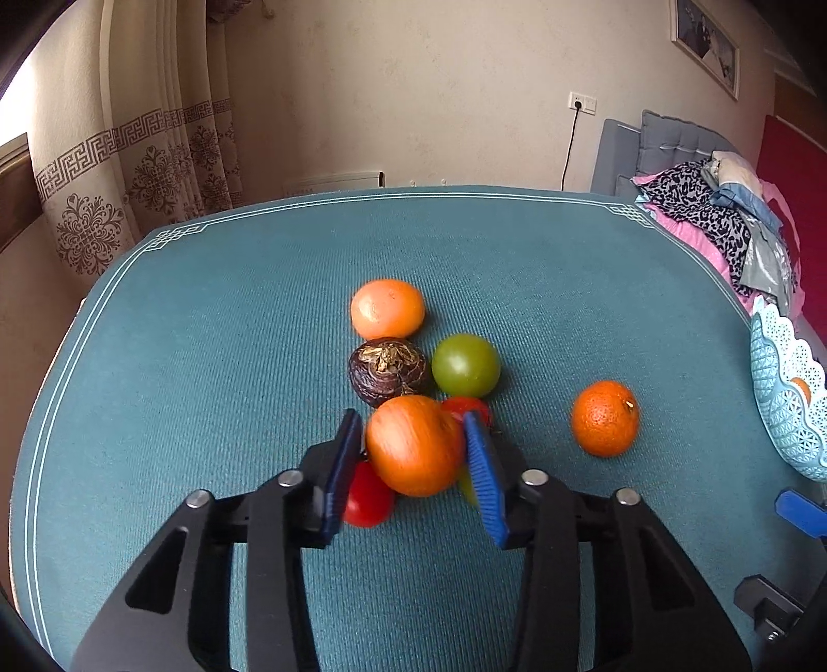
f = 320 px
When handing tools across in bottom-to-top image order, which of the tangerine at [605, 419] or the orange fruit at [388, 308] passes over last? -> the orange fruit
Which way should the tangerine at [605, 419] be pushed to move it toward the middle of the photo, right or left? -> left
If something struck the tangerine at [605, 419] on its right as seen in the photo, would the tangerine at [605, 419] move toward the edge or the middle of the frame? -> the middle
